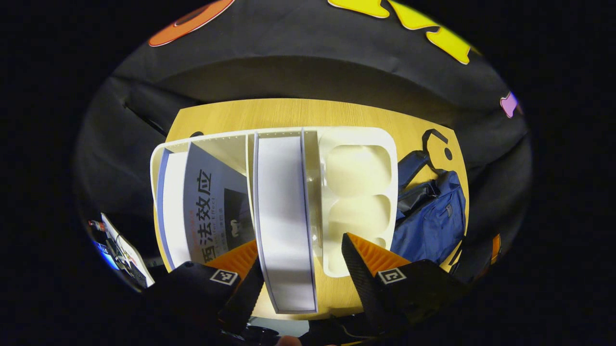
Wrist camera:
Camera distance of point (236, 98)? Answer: 14.2 inches.
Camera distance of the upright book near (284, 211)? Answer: 3.7 inches.
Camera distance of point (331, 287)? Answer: 10.6 inches.
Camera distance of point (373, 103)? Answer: 14.9 inches.
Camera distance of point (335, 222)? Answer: 6.5 inches.
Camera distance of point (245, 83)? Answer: 11.9 inches.
